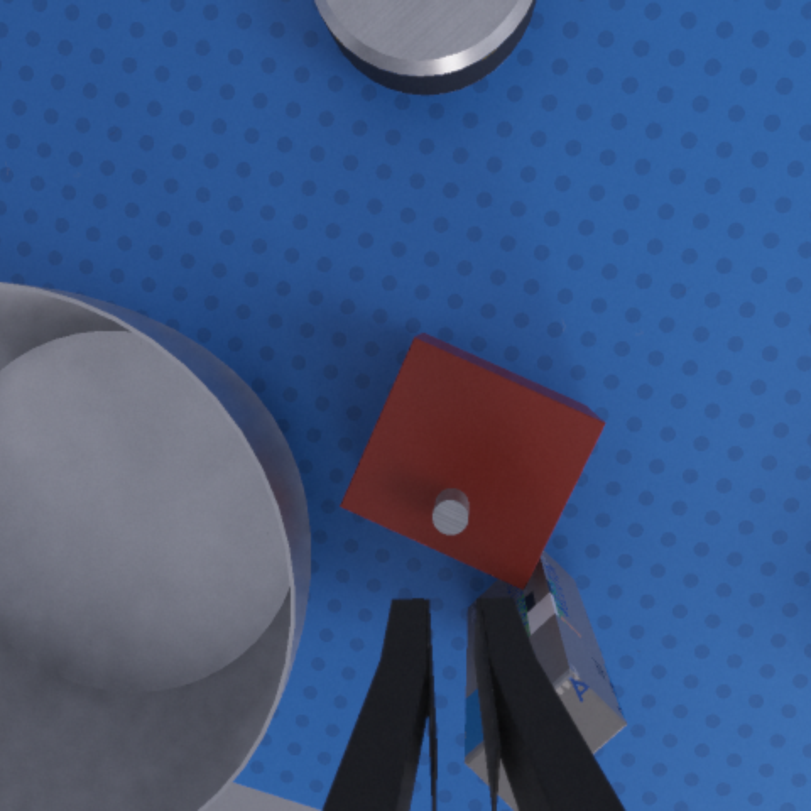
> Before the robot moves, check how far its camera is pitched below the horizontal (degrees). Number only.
81
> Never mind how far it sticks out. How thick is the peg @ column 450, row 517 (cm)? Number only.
1.2
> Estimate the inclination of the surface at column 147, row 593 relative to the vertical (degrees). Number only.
90
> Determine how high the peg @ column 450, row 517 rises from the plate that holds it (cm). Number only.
1.7
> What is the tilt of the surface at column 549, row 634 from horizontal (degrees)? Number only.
90
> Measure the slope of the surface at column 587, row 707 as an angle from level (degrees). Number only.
0
